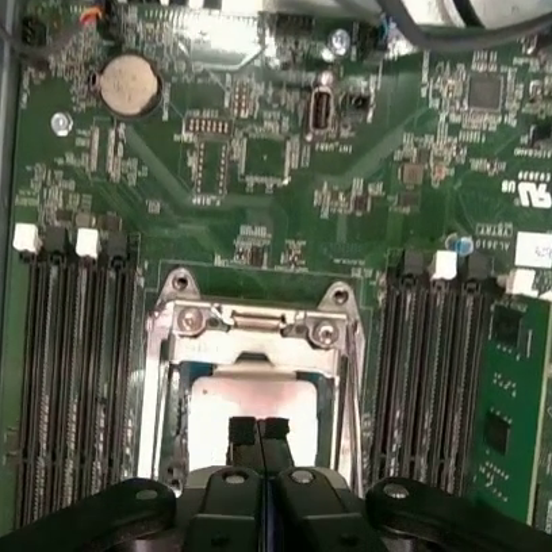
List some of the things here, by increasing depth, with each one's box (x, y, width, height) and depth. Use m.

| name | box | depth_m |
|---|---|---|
| silver screw | [383, 483, 26, 16] | 0.107 |
| black square chip | [483, 411, 28, 44] | 0.170 |
| silver screw | [311, 322, 27, 26] | 0.182 |
| silver screw | [176, 307, 30, 29] | 0.184 |
| black square chip | [467, 73, 35, 38] | 0.185 |
| silver screw | [327, 28, 25, 29] | 0.185 |
| silver screw | [50, 112, 23, 25] | 0.187 |

